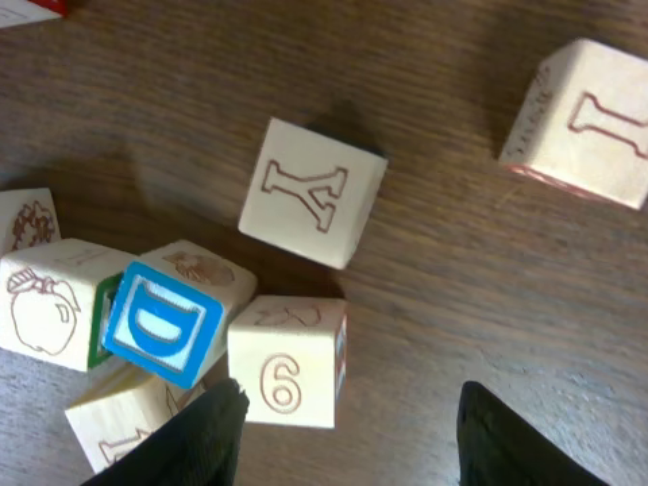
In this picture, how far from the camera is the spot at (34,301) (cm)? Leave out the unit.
13.0
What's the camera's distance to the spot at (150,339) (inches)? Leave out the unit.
5.0
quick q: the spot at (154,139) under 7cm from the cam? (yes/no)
No.
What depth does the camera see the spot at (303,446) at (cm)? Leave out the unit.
16.1
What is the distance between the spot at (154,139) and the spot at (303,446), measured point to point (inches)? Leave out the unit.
4.7
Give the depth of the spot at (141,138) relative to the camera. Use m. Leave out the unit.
0.149
